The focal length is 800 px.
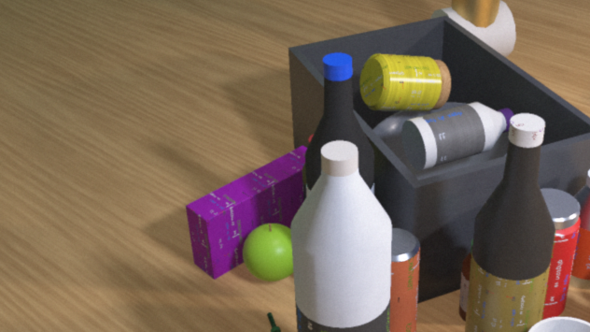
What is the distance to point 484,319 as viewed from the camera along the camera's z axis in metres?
0.79

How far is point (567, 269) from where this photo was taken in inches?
34.20

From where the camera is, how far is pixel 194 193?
1154 millimetres

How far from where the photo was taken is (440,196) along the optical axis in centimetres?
86.8

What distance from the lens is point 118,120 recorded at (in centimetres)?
133.7

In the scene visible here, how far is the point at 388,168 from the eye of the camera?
2.956 feet

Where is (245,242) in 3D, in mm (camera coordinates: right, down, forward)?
(-59, 92, 975)

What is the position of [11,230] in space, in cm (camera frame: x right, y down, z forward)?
(-37.9, 8.6, 110.4)

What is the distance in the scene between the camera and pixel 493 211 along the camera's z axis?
0.74 m

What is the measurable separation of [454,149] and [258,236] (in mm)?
262

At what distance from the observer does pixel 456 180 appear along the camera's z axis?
0.86 meters

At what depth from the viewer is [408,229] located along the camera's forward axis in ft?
2.92

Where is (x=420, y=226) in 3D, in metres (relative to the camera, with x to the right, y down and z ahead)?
(0.138, 0.067, 0.880)
